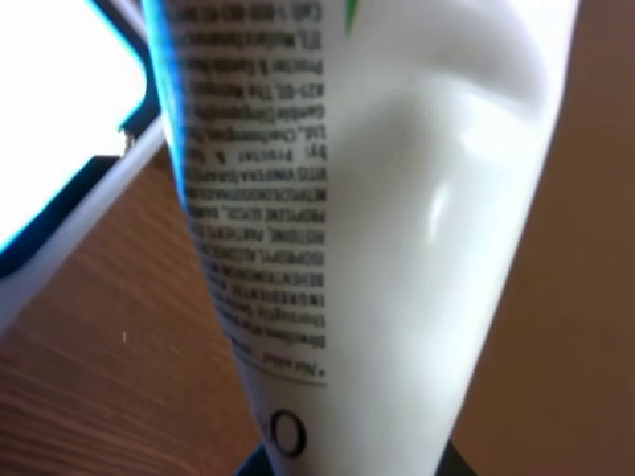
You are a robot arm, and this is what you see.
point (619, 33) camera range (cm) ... 16.4
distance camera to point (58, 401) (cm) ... 17.4
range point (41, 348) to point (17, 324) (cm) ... 1.2
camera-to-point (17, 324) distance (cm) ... 16.8
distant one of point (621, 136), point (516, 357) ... point (516, 357)
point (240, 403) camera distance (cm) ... 25.6
